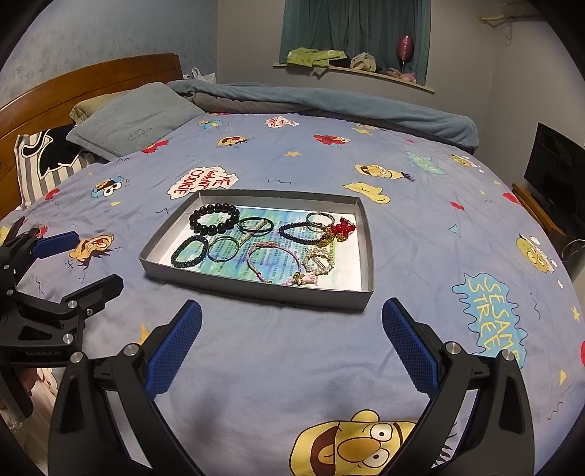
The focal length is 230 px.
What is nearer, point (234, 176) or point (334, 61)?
point (234, 176)

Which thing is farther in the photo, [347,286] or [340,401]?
[347,286]

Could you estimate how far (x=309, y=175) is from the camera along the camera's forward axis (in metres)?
0.494

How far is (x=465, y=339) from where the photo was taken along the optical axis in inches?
7.33

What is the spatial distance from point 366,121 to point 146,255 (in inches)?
43.62

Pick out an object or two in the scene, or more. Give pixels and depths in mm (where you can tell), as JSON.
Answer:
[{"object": "dark teal bead bracelet", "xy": [189, 252]}, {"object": "shallow grey tray", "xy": [256, 284], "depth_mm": 226}, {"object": "black bead bracelet", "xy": [214, 219]}, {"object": "pink cord bracelet", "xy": [274, 262]}]

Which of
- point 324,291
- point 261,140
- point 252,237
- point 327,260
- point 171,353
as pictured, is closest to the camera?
point 171,353

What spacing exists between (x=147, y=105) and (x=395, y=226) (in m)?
1.189

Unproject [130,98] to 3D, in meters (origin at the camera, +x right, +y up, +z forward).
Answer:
(-0.803, 0.714, 0.748)

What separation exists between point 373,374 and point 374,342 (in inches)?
1.41

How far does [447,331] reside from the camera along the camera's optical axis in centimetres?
19.9

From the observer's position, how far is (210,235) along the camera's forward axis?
0.337m

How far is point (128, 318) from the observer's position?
8.34 inches

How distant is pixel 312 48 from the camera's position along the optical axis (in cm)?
187.3

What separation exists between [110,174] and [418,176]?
911 millimetres

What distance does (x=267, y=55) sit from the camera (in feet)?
5.590

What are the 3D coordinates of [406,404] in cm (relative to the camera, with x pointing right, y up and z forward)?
(10.4, -14.7, 14.0)

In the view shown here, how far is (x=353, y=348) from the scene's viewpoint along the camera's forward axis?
7.74 inches
